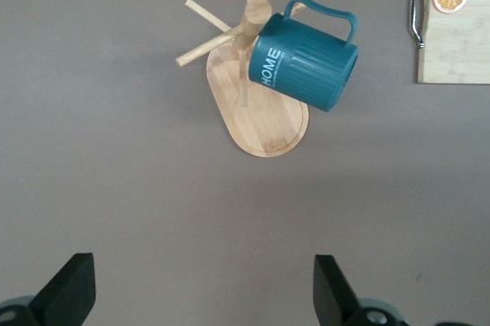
To line up with the cup, the gripper must shift right.
In the gripper frame, the vertical correction needed to align with the cup is 11.9 cm up.
